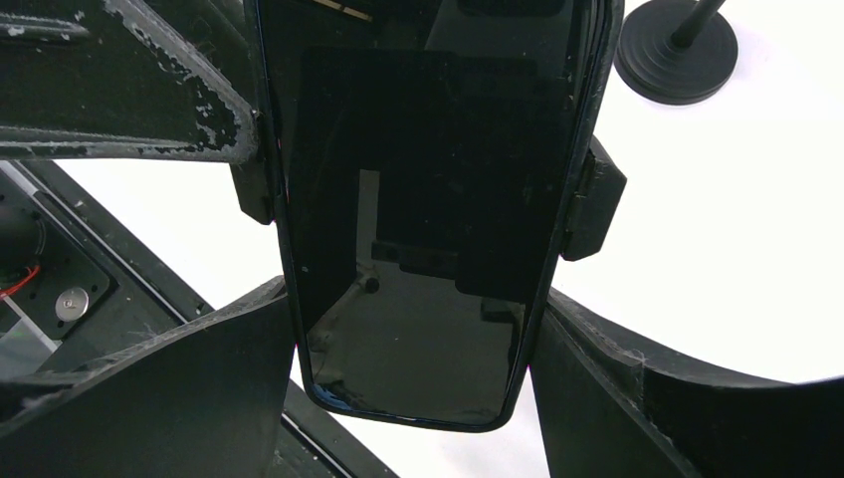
### From the wrist camera, does the clamp stand at (675, 60) show up left or right of the gripper?
From what I can see, right.

### Looking at the image, how far left or right of the fingertips is the dark phone at (435, 92), in centimeters?
Approximately 0.6 centimetres right.

### The clamp stand at (675, 60): still ahead of the fingertips after they advance 20 centimetres in the direction they face? Return a boolean.
True

